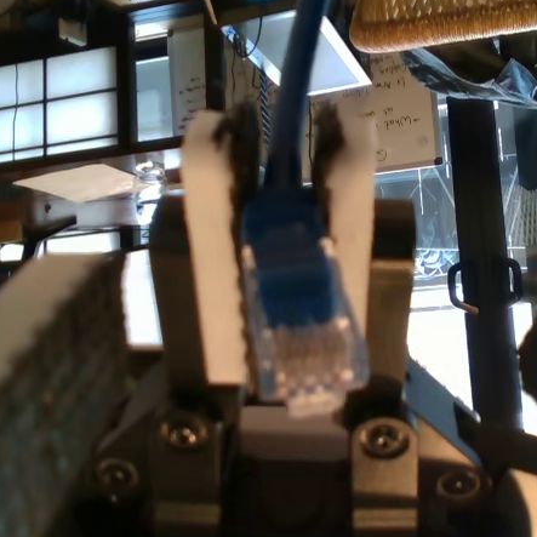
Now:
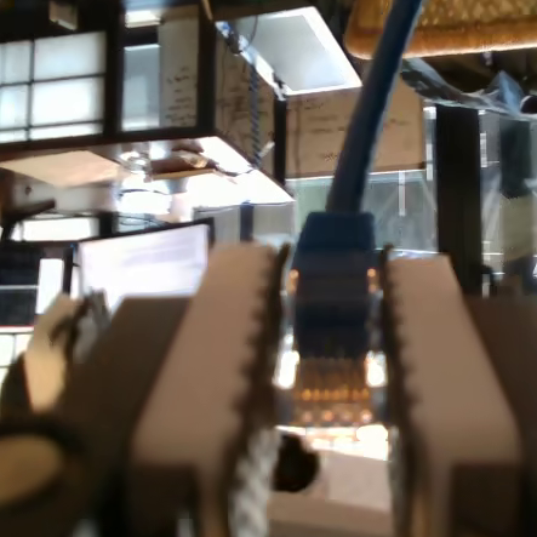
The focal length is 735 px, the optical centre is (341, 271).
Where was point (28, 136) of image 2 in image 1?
[45, 153]
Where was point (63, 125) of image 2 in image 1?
[79, 141]
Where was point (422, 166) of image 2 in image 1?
[438, 162]
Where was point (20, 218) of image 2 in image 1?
[43, 237]
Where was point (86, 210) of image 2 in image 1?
[107, 224]
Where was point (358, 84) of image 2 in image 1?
[367, 82]
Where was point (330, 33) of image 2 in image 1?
[336, 32]
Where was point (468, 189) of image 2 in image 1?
[486, 183]
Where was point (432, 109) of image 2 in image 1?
[445, 105]
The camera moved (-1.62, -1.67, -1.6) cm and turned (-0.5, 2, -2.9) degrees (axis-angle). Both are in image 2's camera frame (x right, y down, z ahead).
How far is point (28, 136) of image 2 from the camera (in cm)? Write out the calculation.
In image 1: (45, 153)
Lens distortion: small
Without the rotation = (45, 153) rotated by (0.5, -2, 2.9) degrees = (21, 129)
Disparity in x = 21 - 28 = -7 px, too small to triangulate
Depth by eye ~ 244.8 cm
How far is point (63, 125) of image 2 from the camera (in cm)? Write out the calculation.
In image 1: (79, 141)
Lens distortion: small
Without the rotation = (79, 141) rotated by (0.5, -2, 2.9) degrees = (56, 119)
Disparity in x = 56 - 63 = -7 px, too small to triangulate
Depth by eye ~ 242.4 cm
